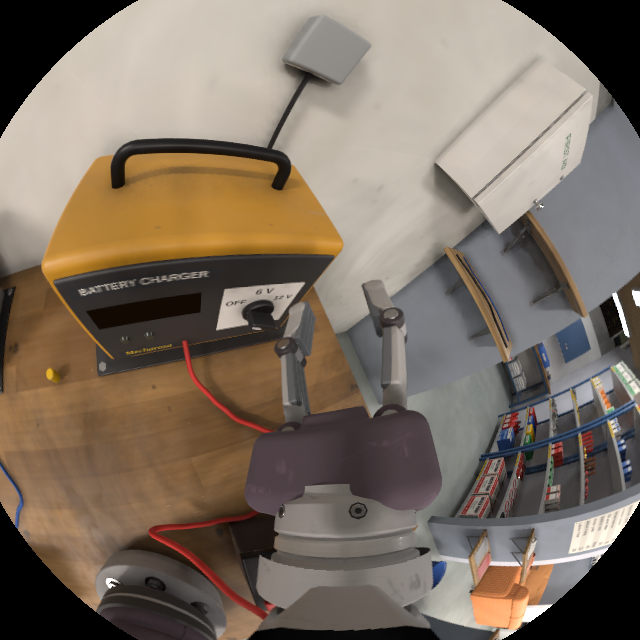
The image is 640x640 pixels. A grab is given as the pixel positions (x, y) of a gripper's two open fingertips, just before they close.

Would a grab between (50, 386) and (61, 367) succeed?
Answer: Yes

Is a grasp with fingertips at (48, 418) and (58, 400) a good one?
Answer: No

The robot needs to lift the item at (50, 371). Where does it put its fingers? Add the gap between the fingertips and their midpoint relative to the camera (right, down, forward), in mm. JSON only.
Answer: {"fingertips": [[52, 389], [59, 364]], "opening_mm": 37, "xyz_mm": [-356, 77, 134]}

